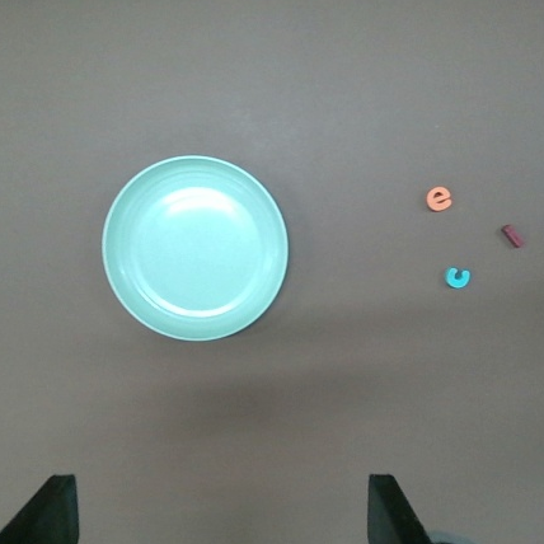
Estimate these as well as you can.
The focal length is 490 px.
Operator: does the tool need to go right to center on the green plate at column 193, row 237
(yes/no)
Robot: No
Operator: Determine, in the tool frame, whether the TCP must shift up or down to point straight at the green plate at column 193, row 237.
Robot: Up
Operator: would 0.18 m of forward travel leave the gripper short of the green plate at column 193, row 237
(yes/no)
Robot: Yes
